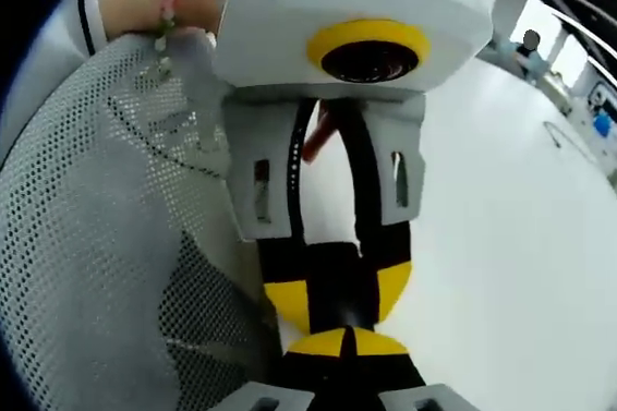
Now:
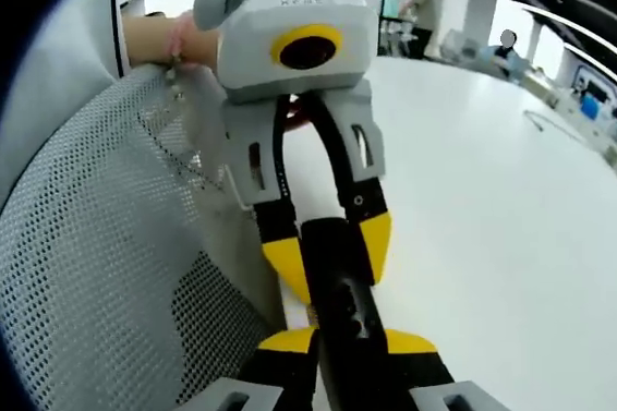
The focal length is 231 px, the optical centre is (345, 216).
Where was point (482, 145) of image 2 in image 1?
[503, 158]
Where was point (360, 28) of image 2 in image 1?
[461, 44]
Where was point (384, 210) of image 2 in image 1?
[407, 259]
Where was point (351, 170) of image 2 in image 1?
[381, 211]
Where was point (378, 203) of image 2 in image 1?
[403, 252]
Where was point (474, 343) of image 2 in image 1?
[464, 379]
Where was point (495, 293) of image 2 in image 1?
[492, 331]
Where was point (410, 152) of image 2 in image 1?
[431, 157]
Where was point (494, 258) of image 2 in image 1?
[498, 294]
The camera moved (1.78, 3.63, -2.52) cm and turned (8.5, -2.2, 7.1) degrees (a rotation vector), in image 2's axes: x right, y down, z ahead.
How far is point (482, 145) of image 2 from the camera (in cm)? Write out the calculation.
In image 1: (503, 158)
Lens distortion: too large to triangulate
Estimated depth ≈ 28.9 cm
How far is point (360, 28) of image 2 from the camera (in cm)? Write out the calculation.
In image 1: (461, 44)
Lens distortion: too large to triangulate
Estimated depth ≈ 6.7 cm
